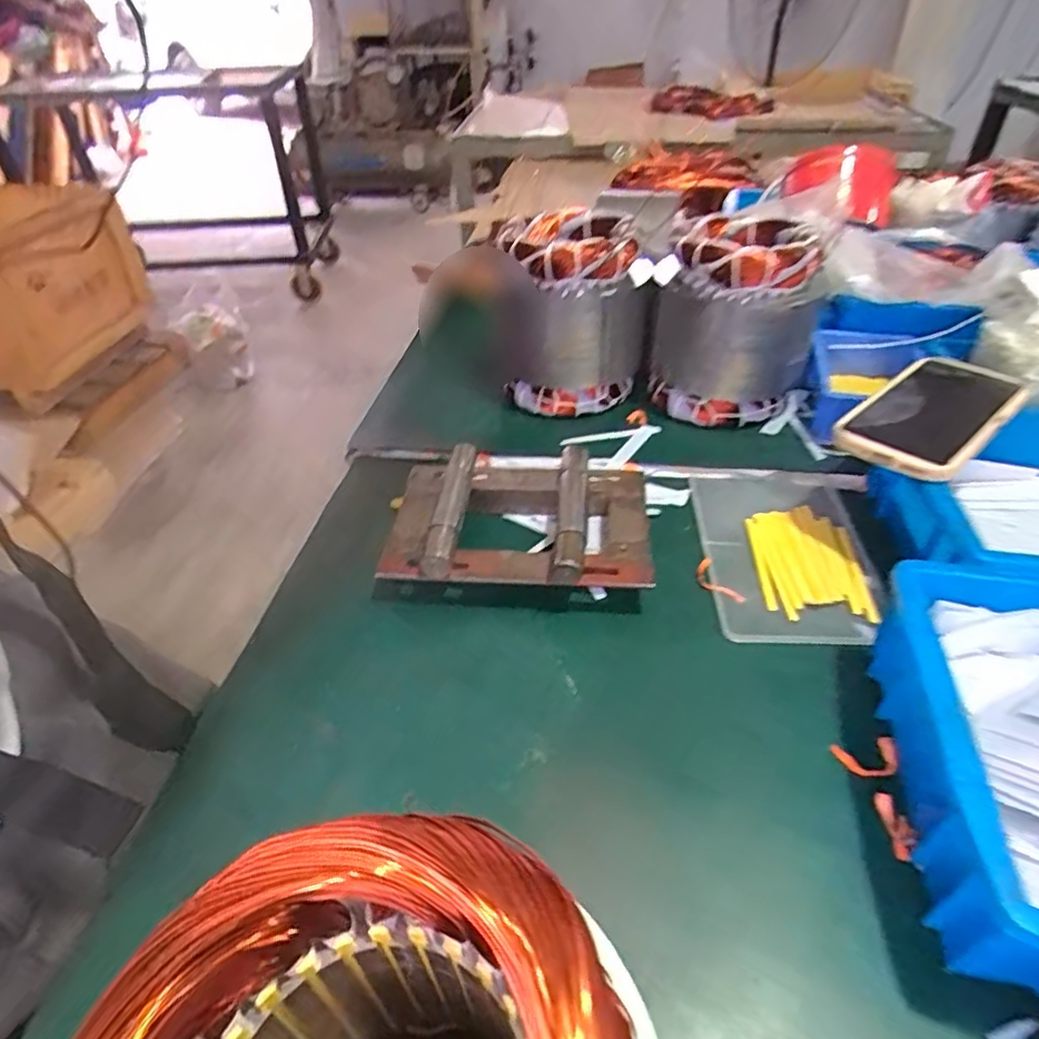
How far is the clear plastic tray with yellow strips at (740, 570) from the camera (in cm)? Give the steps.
Opposite edges: (706, 578), (879, 579)
Actual size ≈ 13.4 cm
Size in the image = √((879 - 706)² + (579 - 578)²) = 173 px
Focal length ≈ 650 px
Depth = focal length × actual size / size in the image = 650 × 13.4 / 173 = 50.3 cm
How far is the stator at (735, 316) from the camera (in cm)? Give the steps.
Opposite edges: (737, 212), (737, 427)
Actual size ≈ 20.6 cm
Size in the image = 427 - 212 = 215 px
Depth = focal length × actual size / size in the image = 650 × 20.6 / 215 = 62.3 cm
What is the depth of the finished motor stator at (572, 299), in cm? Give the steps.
Opposite edges: (572, 206), (572, 417)
Actual size ≈ 21.0 cm
Size in the image = 417 - 206 = 211 px
Depth = focal length × actual size / size in the image = 650 × 21.0 / 211 = 64.7 cm
